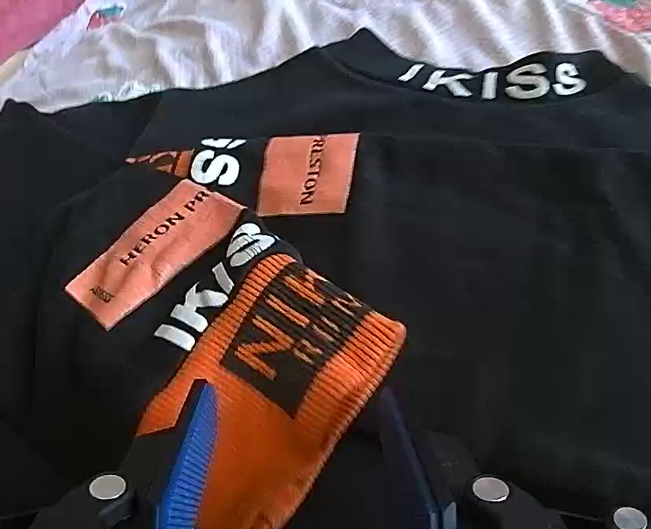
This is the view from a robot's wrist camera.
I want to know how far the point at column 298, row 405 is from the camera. 0.130 m.
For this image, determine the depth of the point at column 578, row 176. 0.174 m.
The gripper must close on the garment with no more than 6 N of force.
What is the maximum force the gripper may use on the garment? The gripper may use at most 6 N of force.
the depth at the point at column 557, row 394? 0.132 m.
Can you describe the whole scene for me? A black long-sleeved top with white lettering on its collar lies on a pale patterned cloth. Its sleeve is folded over the body, showing a bright orange ribbed cuff and orange labels. Dark gripper fingers with blue pads reach in from the bottom edge.
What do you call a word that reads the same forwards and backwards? A word that reads the same in both directions is called a palindrome.
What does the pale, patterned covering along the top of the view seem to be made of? Woven fabric
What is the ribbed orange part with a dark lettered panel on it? A sleeve cuff
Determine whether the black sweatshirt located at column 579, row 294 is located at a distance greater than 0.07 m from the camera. Yes.
